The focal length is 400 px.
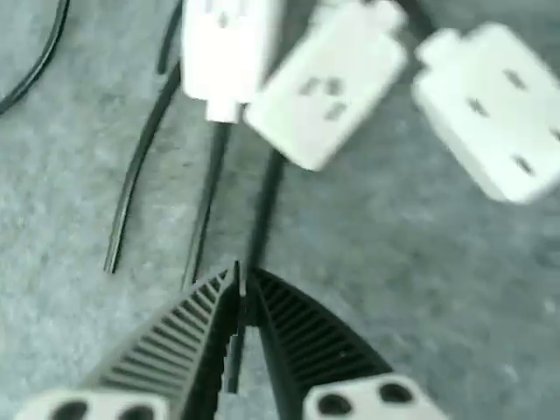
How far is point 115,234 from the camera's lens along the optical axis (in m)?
0.156

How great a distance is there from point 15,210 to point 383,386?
0.526ft

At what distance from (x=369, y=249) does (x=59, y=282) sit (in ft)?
0.412

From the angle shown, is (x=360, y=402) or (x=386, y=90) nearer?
(x=360, y=402)

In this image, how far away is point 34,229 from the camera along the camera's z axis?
0.539ft

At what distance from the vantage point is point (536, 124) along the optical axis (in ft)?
0.386

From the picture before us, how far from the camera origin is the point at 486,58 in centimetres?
11.8

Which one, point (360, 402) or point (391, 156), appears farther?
point (391, 156)

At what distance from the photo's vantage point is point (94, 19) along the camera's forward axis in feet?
0.499

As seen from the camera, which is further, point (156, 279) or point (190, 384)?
point (156, 279)

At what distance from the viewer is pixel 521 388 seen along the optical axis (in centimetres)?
12.5

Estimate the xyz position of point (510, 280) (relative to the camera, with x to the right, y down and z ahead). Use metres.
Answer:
(0.075, 0.023, 0.126)

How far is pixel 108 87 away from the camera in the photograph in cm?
15.3

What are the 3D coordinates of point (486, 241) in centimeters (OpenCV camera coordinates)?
(6.8, 1.1, 12.7)

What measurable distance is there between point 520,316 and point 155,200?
13.2 cm

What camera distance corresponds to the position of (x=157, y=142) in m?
0.151

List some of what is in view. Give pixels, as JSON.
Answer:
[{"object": "cable", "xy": [261, 210]}]
